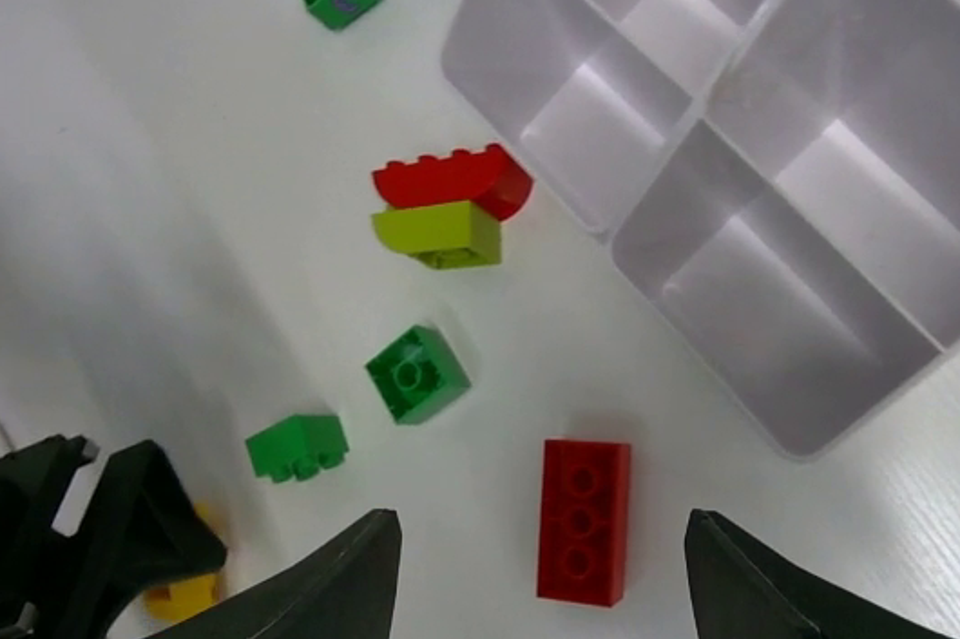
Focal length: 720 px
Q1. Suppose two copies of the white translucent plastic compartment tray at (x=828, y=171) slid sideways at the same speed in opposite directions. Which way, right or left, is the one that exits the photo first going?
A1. right

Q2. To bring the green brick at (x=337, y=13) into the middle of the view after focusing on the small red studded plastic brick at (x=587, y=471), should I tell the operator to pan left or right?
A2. left

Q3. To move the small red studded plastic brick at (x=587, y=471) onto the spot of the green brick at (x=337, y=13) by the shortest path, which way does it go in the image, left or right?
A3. left

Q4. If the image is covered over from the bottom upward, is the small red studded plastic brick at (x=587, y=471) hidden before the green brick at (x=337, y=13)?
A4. yes

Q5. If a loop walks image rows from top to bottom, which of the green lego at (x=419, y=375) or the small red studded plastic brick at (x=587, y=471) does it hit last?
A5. the small red studded plastic brick

